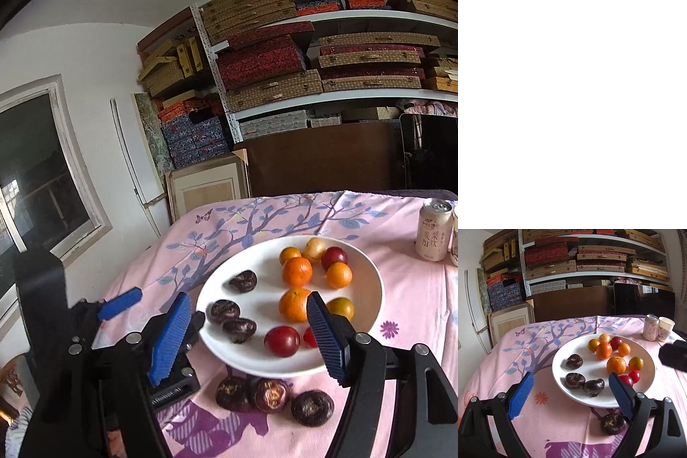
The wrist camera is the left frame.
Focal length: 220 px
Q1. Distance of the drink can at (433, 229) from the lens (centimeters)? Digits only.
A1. 21.1

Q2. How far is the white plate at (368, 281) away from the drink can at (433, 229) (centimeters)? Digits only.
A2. 13.7

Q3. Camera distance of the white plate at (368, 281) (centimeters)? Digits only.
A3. 23.8

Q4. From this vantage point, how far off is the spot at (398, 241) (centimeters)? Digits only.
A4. 30.1

